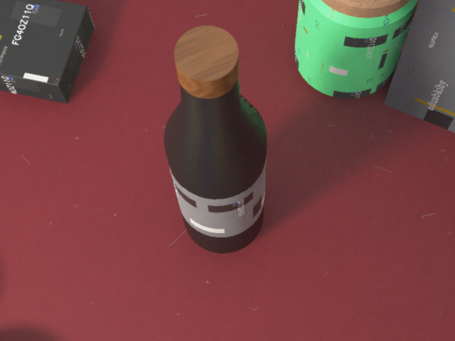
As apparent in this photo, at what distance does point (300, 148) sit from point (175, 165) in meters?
0.178

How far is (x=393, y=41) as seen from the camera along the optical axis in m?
0.526

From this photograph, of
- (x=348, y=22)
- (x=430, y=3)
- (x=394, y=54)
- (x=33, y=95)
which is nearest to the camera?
(x=430, y=3)

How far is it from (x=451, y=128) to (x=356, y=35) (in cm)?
12.5

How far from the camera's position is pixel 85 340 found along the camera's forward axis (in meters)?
0.529

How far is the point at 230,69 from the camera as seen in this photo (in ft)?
1.130

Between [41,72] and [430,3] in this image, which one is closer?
[430,3]

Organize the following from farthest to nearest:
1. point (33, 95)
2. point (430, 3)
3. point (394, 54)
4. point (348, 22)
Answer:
point (33, 95), point (394, 54), point (348, 22), point (430, 3)

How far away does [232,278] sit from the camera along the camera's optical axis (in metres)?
0.543

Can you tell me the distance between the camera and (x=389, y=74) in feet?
1.911

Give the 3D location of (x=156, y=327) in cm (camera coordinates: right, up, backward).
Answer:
(-5.1, -11.1, -53.2)

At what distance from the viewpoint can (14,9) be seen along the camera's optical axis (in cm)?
60.0

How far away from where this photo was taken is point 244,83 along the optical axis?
604 millimetres

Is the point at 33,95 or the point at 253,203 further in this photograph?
the point at 33,95

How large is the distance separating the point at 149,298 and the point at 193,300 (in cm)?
3.1

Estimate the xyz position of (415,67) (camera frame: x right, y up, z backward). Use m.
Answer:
(0.132, 0.073, -0.529)

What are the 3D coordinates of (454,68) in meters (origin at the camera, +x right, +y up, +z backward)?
(0.154, 0.069, -0.509)

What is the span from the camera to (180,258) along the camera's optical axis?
55.0 cm

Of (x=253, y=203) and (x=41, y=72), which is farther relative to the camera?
(x=41, y=72)

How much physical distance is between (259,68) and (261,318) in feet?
0.666

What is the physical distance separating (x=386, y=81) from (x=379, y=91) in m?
0.011

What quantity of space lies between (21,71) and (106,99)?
69mm

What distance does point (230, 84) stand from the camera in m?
0.355
